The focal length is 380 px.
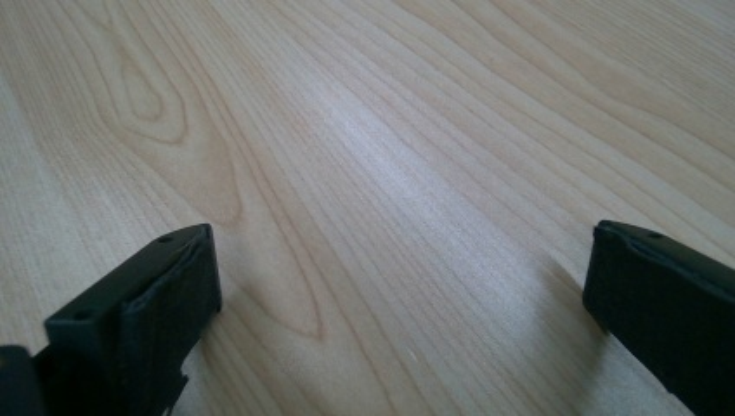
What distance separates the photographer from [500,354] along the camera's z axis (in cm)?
9.0

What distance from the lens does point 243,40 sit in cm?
13.9

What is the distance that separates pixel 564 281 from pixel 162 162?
12.0 cm

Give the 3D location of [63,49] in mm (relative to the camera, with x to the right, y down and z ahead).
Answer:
(-112, -58, 138)

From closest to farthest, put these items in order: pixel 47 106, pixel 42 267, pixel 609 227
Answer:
pixel 609 227 < pixel 42 267 < pixel 47 106

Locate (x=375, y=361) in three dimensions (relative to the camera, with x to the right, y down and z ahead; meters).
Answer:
(0.002, 0.037, 0.089)

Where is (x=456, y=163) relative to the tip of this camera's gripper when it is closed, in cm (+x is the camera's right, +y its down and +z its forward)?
(1.9, -2.0, 0.2)

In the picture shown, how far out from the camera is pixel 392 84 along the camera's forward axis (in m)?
0.129

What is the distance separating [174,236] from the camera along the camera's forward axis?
0.075 m

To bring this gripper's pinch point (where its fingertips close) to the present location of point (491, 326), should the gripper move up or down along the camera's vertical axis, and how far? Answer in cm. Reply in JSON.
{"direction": "down", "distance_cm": 2.3}

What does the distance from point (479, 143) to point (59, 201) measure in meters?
0.126

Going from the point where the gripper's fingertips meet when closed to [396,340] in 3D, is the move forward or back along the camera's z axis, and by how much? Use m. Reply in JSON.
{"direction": "back", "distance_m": 0.021}

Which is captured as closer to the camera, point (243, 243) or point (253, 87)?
point (243, 243)

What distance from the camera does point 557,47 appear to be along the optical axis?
13.8 centimetres

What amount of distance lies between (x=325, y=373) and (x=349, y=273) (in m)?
0.025

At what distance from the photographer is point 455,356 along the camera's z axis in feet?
0.295

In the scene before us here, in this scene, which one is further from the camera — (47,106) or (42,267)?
(47,106)

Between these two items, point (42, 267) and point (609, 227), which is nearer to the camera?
point (609, 227)

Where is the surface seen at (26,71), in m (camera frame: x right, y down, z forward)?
(-0.120, -0.048, 0.133)

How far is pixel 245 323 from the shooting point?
0.306 feet

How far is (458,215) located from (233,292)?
64 mm

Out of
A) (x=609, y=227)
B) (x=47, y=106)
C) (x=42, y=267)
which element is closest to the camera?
(x=609, y=227)

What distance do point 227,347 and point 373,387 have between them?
0.119ft

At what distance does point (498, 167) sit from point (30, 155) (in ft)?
0.474

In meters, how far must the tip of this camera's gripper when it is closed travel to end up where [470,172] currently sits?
0.028

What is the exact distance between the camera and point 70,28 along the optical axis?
0.469 ft

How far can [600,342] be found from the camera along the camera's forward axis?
9.2 centimetres
